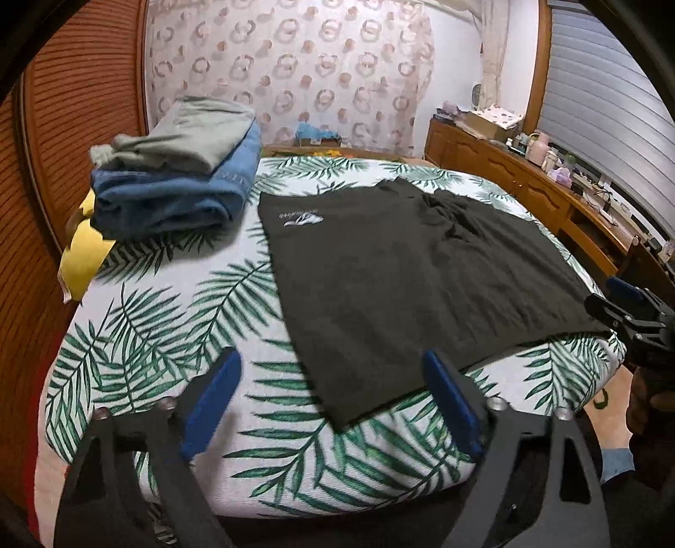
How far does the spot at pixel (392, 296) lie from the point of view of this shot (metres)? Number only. 0.199
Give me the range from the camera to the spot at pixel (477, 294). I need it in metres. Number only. 0.210
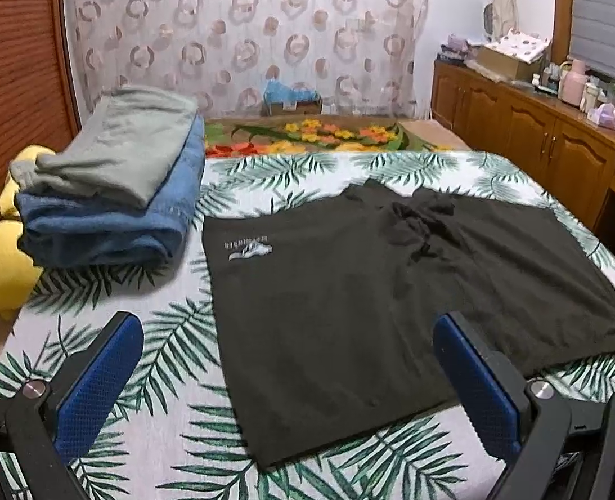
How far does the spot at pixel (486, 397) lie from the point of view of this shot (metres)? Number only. 0.074
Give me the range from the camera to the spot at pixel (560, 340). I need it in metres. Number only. 0.238
